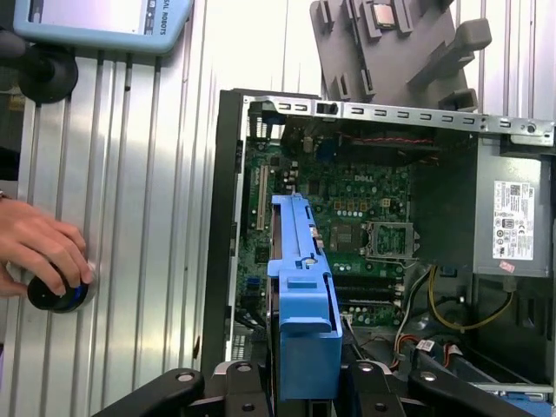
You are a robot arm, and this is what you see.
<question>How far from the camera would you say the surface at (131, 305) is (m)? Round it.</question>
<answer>0.47</answer>
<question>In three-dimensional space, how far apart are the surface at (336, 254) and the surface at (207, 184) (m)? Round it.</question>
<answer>0.20</answer>
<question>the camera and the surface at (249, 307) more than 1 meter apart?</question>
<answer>No.</answer>
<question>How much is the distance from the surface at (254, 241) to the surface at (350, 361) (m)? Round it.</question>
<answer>0.35</answer>
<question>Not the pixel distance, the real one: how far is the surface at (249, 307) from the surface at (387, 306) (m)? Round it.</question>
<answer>0.19</answer>
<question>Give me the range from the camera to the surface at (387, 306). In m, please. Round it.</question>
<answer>0.47</answer>
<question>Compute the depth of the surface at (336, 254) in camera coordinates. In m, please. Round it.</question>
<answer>0.47</answer>
